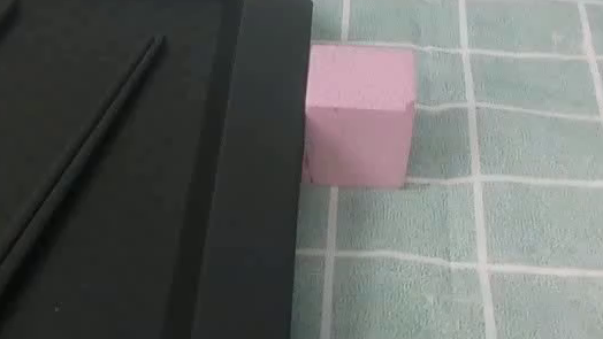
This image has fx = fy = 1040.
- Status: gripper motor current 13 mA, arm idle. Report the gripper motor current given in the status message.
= 13 mA
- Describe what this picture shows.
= A pink block sits on a pale green cloth with white grid lines, next to a large dark object with a raised edge and a thin black rod lying across it.
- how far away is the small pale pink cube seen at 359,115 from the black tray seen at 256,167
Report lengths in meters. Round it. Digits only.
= 0.04
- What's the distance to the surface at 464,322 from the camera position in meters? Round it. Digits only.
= 0.30
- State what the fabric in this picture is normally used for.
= A cloth like this is normally used for covering a surface or for drying and wiping things.
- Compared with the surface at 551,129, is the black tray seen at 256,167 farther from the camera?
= No.
